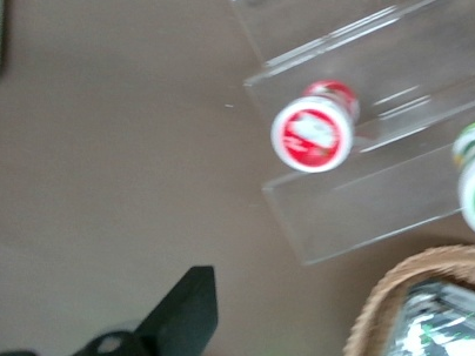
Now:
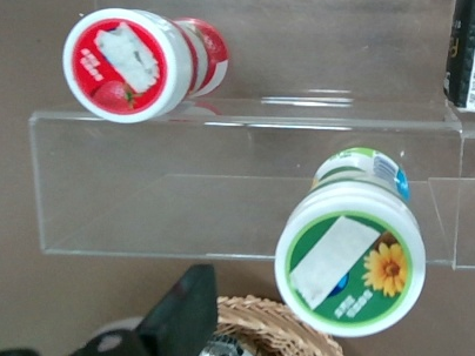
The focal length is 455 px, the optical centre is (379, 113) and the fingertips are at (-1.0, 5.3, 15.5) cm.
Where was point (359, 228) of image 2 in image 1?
out of view
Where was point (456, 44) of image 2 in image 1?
out of view
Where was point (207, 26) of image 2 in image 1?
[331, 82]
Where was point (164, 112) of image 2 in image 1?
[348, 153]
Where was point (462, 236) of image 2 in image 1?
out of view
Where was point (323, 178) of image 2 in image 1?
[465, 153]
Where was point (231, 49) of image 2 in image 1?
[353, 90]
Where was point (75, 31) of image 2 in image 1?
[276, 128]
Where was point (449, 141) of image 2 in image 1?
out of view
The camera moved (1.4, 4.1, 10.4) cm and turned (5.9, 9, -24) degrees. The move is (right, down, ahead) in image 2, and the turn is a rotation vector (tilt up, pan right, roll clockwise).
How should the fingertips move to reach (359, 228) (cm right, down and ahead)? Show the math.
Same point in image 1: out of view, so can't triangulate
Depth by eye ≈ 16.1 cm
Right of the camera = (x - centre x) * depth / focal length = (359 - 379) * 16.1 / 455 = -0.7 cm
Down from the camera = (y - centre y) * depth / focal length = (228 - 113) * 16.1 / 455 = 4.1 cm
Offset = (right, down, depth) - fingertips = (-0.7, 4.1, 16.1) - (-1.0, 5.3, 15.5) = (0.3, -1.2, 0.6) cm
Between the fingers? maybe
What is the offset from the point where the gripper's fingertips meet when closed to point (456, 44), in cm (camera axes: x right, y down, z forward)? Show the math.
Same point in image 1: out of view, so can't triangulate
Depth by eye ≈ 25.2 cm
Right of the camera = (x - centre x) * depth / focal length = (456 - 379) * 25.2 / 455 = 4.3 cm
Down from the camera = (y - centre y) * depth / focal length = (44 - 113) * 25.2 / 455 = -3.8 cm
Offset = (right, down, depth) - fingertips = (4.3, -3.8, 25.2) - (-1.0, 5.3, 15.5) = (5.3, -9.1, 9.7) cm
Between the fingers? no
